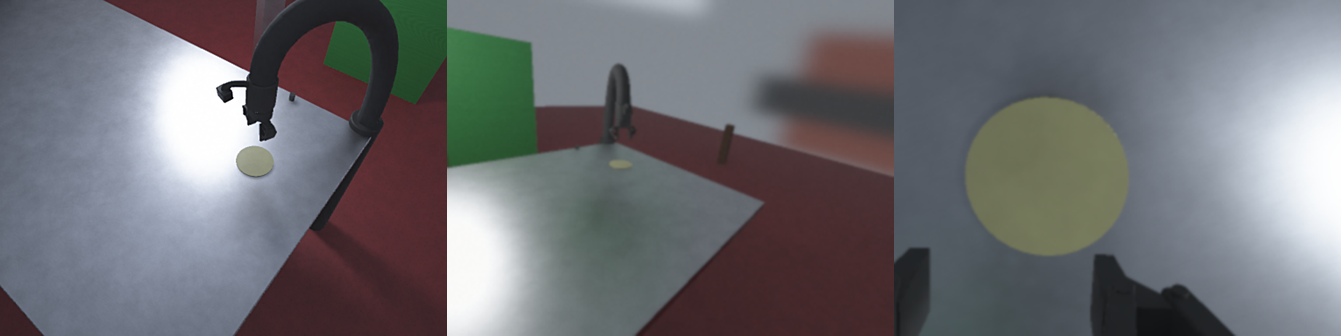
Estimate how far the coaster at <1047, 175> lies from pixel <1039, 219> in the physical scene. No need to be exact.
3 centimeters

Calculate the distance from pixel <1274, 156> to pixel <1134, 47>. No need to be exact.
11 centimeters

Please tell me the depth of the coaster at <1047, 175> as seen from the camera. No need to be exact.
24 centimeters

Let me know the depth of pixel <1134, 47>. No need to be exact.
23 centimeters

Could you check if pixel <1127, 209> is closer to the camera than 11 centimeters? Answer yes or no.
no

